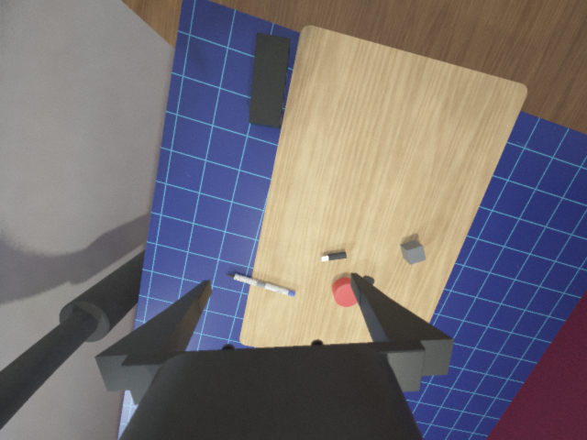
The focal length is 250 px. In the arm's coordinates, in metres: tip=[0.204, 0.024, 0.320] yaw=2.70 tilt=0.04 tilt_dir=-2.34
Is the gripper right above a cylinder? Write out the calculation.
Cylinder: pixel (343, 292)
Going straight down, the gripper lands at: (284, 201)
Error right in the image ≈ 0.100 m
Error up in the image ≈ -0.170 m
Image right, in the arm's axes = (cos(yaw), sin(yaw)) = (cos(2.70), sin(2.70)) = (-0.904, 0.427)
Image up, in the arm's axes = (-sin(yaw), cos(yaw)) = (-0.427, -0.904)
Move = error right × image right + error up × image up = 0.100 × (-0.904, 0.427) + (-0.170) × (-0.427, -0.904) = (-0.018, 0.196) m
Goal = tip + move = (0.204, 0.024) + (-0.018, 0.196) = (0.186, 0.220) m
Distance to move = √((-0.018)² + 0.196²) = 0.197 m
Lined up (within 0.02 m)? 0.197 ≥ 0.02, so no
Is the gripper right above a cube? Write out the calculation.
Cube: pixel (413, 252)
Going straight down, the gripper lands at: (284, 201)
Error right in the image ≈ 0.220 m
Error up in the image ≈ -0.095 m
Image right, in the arm's axes = (cos(yaw), sin(yaw)) = (cos(2.70), sin(2.70)) = (-0.904, 0.427)
Image up, in the arm's axes = (-sin(yaw), cos(yaw)) = (-0.427, -0.904)
Move = error right × image right + error up × image up = 0.220 × (-0.904, 0.427) + (-0.095) × (-0.427, -0.904) = (-0.158, 0.180) m
Goal = tip + move = (0.204, 0.024) + (-0.158, 0.180) = (0.046, 0.204) m
Distance to move = √((-0.158)² + 0.180²) = 0.240 m
Lined up (within 0.02 m)? 0.240 ≥ 0.02, so no
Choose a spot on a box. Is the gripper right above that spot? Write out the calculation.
Box: pixel (269, 80)
Going straight down, the gripper lands at: (284, 201)
Error right in the image ≈ -0.011 m
Error up in the image ≈ 0.177 m
Image right, in the arm's axes = (cos(yaw), sin(yaw)) = (cos(2.70), sin(2.70)) = (-0.904, 0.427)
Image up, in the arm's axes = (-sin(yaw), cos(yaw)) = (-0.427, -0.904)
Move = error right × image right + error up × image up = -0.011 × (-0.904, 0.427) + 0.177 × (-0.427, -0.904) = (-0.066, -0.165) m
Goal = tip + move = (0.204, 0.024) + (-0.066, -0.165) = (0.138, -0.141) m
Distance to move = √((-0.066)² + (-0.165)²) = 0.178 m
Lined up (within 0.02 m)? 0.178 ≥ 0.02, so no
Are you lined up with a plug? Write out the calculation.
Plug: pixel (334, 256)
Going straight down, the gripper lands at: (284, 201)
Error right in the image ≈ 0.085 m
Error up in the image ≈ -0.102 m
Image right, in the arm's axes = (cos(yaw), sin(yaw)) = (cos(2.70), sin(2.70)) = (-0.904, 0.427)
Image up, in the arm's axes = (-sin(yaw), cos(yaw)) = (-0.427, -0.904)
Move = error right × image right + error up × image up = 0.085 × (-0.904, 0.427) + (-0.102) × (-0.427, -0.904) = (-0.033, 0.129) m
Goal = tip + move = (0.204, 0.024) + (-0.033, 0.129) = (0.171, 0.153) m
Distance to move = √((-0.033)² + 0.129²) = 0.133 m
Lined up (within 0.02 m)? 0.133 ≥ 0.02, so no
